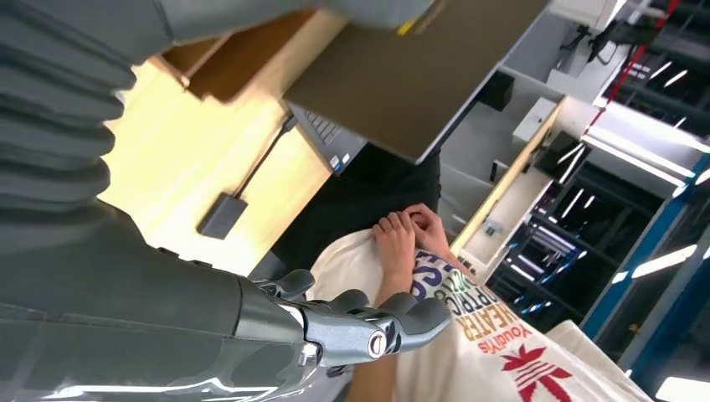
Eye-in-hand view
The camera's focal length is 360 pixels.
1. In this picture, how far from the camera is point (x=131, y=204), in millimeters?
Approx. 427 millimeters.
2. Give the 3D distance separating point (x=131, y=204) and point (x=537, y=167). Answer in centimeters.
Approx. 331.0 centimeters.
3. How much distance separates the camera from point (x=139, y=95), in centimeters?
Approx. 36.8 centimeters.
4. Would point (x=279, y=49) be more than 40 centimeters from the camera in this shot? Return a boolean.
False
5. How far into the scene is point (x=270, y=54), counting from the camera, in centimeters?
Approx. 28.3 centimeters.
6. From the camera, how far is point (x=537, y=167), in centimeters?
Approx. 313.5 centimeters.
